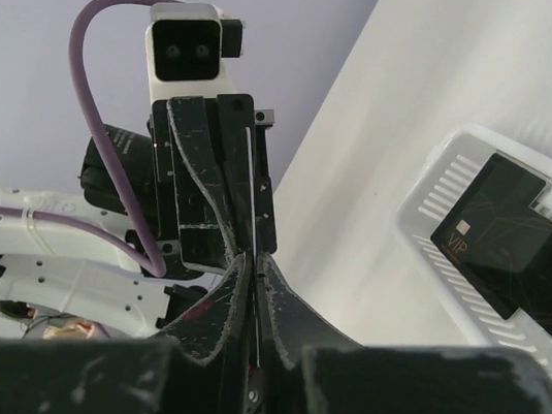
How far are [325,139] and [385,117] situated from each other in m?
0.153

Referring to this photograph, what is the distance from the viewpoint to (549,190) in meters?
0.270

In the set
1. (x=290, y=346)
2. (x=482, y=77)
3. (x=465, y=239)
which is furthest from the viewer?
(x=482, y=77)

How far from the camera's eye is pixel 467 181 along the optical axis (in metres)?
0.335

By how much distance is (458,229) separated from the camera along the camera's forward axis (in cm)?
32.1

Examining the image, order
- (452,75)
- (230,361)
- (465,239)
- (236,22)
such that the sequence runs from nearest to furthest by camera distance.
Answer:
1. (230,361)
2. (236,22)
3. (465,239)
4. (452,75)

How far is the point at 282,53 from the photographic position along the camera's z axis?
2.384ft

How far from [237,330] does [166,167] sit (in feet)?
0.590

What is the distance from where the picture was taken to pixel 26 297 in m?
0.439

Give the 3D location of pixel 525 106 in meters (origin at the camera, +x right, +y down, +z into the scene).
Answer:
(0.193, -0.077, 0.315)

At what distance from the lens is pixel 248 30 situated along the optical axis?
701 millimetres

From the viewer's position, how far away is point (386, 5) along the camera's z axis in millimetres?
623

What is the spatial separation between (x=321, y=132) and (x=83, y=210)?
16.19 inches

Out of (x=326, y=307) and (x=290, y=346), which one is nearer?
(x=290, y=346)

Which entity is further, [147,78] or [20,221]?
[147,78]

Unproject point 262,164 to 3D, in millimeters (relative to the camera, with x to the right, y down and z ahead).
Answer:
(-9, -27, 264)

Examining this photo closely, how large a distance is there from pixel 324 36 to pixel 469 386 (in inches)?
30.31

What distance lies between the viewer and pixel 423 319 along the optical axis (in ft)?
1.080

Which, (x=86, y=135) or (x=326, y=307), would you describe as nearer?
(x=326, y=307)

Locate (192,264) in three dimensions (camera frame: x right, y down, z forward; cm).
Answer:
(-4.7, 3.2, 22.4)

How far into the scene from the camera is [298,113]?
2.552 ft

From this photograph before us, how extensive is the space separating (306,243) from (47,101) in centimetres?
51.0

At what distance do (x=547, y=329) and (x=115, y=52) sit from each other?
700mm
